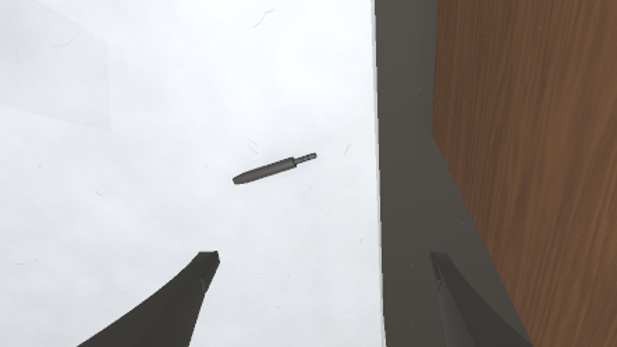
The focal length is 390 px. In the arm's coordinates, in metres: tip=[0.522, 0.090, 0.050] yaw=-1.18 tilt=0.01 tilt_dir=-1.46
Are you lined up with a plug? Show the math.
Plug: pixel (272, 169)
Going straight down, the gripper lands at: (335, 136)
Error right in the picture ≈ -0.038 m
Error up in the picture ≈ -0.018 m
Picture right, in the arm's axes = (cos(yaw), sin(yaw)) = (cos(-1.18), sin(-1.18)) = (0.381, -0.925)
Picture up, in the arm's axes = (-sin(yaw), cos(yaw)) = (0.925, 0.381)
Move = error right × picture right + error up × picture up = -0.038 × (0.381, -0.925) + (-0.018) × (0.925, 0.381) = (-0.031, 0.028) m
Goal = tip + move = (0.522, 0.090) + (-0.031, 0.028) = (0.491, 0.118) m
Length of the move = √((-0.031)² + 0.028²) = 0.042 m
Lined up (within 0.02 m)? 0.042 ≥ 0.02, so no
